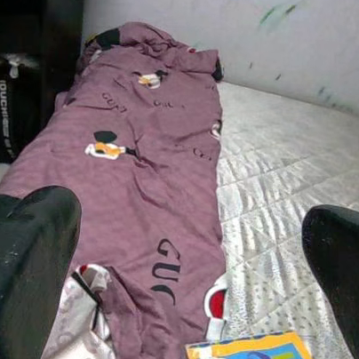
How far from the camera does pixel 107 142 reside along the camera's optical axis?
844 millimetres

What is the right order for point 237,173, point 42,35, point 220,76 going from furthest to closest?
1. point 220,76
2. point 42,35
3. point 237,173

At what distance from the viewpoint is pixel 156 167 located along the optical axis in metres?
0.78

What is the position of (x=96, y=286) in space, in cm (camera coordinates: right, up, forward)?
(-9.8, -12.7, 42.2)

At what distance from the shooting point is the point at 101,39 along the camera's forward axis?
134.6 centimetres

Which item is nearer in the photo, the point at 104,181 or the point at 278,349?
the point at 278,349

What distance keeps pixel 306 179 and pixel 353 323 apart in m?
0.92

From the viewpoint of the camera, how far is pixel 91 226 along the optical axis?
0.61m

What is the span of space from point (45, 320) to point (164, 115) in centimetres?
94.5

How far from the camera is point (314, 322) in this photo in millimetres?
568

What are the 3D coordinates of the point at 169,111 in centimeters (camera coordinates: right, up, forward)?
(-3.0, 19.2, 102.8)

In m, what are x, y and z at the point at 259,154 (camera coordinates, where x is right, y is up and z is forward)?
(0.219, 0.070, 1.010)

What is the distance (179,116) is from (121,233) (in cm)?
49.6

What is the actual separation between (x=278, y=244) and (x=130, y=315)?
376mm

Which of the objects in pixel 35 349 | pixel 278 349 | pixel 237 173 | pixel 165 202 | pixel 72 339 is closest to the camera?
pixel 35 349

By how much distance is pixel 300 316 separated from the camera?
0.57 metres

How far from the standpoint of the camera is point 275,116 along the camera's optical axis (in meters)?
1.28

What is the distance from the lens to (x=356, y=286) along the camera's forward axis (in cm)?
7.9

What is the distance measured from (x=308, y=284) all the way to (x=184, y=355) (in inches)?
11.38

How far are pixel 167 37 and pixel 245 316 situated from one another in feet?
3.73

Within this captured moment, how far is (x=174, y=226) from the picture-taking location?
2.098 feet

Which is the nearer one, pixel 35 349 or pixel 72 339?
pixel 35 349

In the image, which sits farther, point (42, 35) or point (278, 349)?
point (42, 35)
